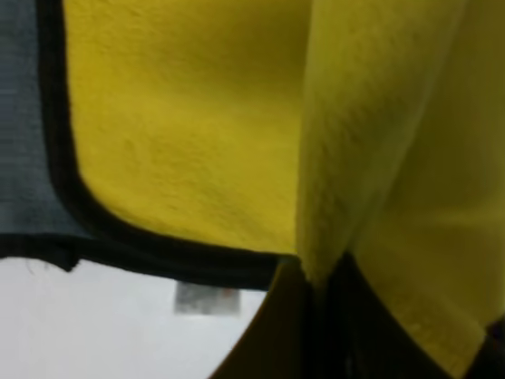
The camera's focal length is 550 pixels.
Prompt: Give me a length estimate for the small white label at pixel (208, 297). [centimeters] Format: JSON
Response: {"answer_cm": 2.5}

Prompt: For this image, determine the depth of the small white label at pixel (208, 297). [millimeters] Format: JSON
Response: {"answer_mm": 209}

